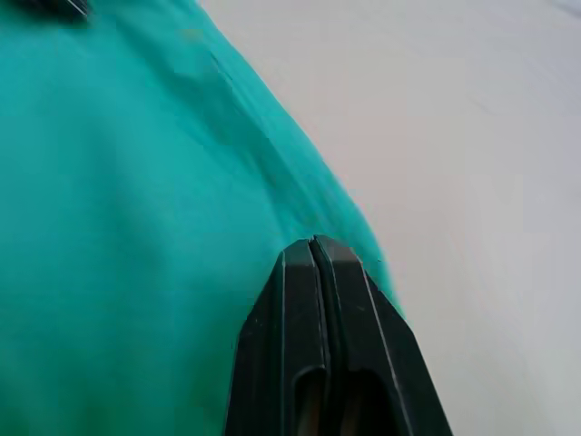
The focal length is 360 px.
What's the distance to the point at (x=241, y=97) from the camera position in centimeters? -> 14.8
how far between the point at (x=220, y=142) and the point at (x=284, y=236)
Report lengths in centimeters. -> 4.9
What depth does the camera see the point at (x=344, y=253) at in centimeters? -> 7.7
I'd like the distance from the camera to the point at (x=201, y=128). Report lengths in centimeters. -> 14.1
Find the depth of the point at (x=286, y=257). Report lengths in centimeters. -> 7.7
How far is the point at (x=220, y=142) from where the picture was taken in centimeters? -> 13.7
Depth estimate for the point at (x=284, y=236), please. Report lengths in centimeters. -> 11.5
